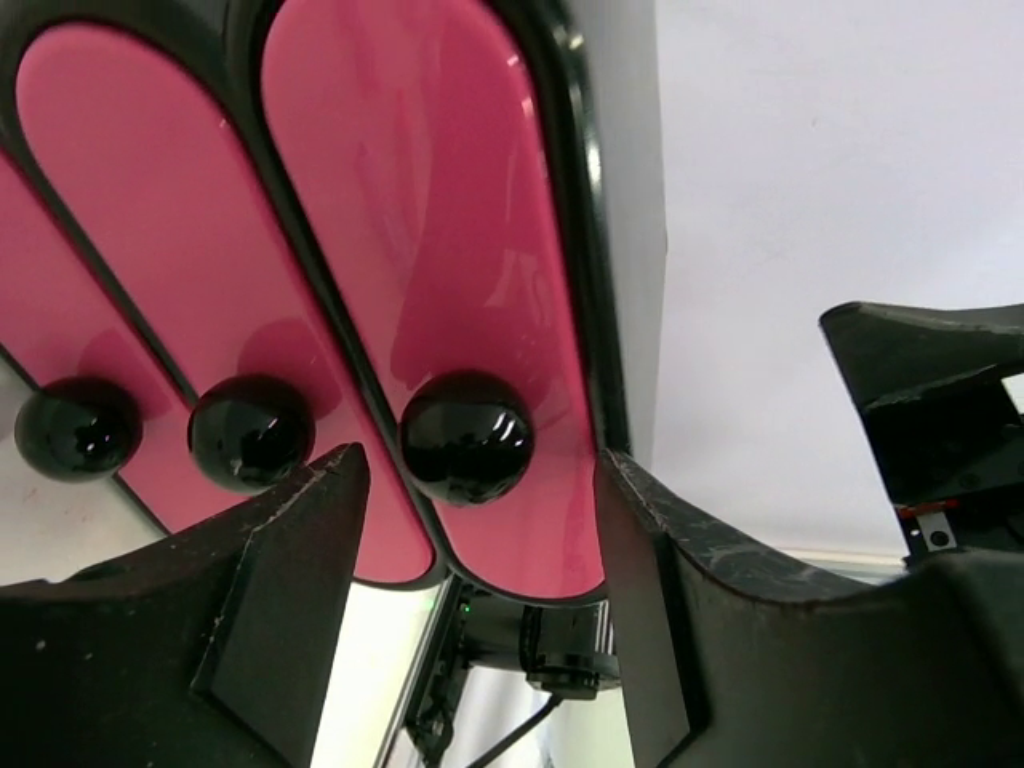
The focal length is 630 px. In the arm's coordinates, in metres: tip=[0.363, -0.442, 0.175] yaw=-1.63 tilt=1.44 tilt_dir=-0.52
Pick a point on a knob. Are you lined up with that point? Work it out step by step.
Knob: pixel (464, 428)
Spot straight below the gripper: (119, 468)
Gap right in the picture ≈ -0.019 m, ignoring height (the point only appears right of the landing spot because of the viewpoint)
Gap up in the picture ≈ 0.005 m
Picture right, in the arm's axes = (cos(yaw), sin(yaw)) = (cos(-1.63), sin(-1.63)) = (-0.059, -0.998)
Picture up, in the arm's axes = (-sin(yaw), cos(yaw)) = (0.998, -0.059)
Move = gap right × picture right + gap up × picture up = -0.019 × (-0.059, -0.998) + 0.005 × (0.998, -0.059) = (0.006, 0.019) m
Target = tip + move = (0.363, -0.442) + (0.006, 0.019) = (0.369, -0.423) m
Distance to move = √(0.006² + 0.019²) = 0.01992 m
Lined up (within 0.02 m)? 0.01992 < 0.02, so yes
